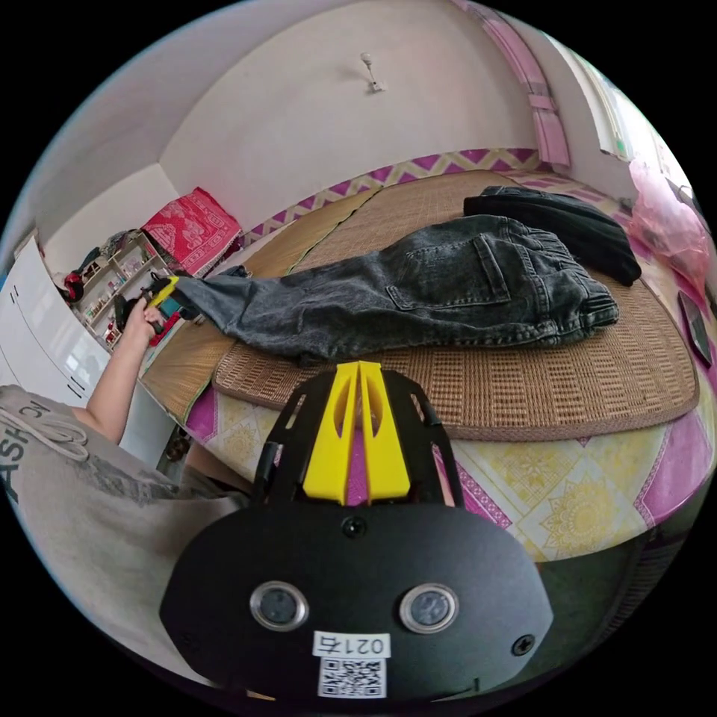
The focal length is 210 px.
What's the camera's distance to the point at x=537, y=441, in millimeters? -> 154 millimeters
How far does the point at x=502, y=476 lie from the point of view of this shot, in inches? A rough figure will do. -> 6 inches
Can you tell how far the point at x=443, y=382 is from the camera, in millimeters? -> 233 millimeters
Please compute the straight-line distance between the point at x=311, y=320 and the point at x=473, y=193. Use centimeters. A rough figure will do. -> 92 centimeters
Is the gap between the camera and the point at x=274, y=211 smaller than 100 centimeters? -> no
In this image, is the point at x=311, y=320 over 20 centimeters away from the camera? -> yes
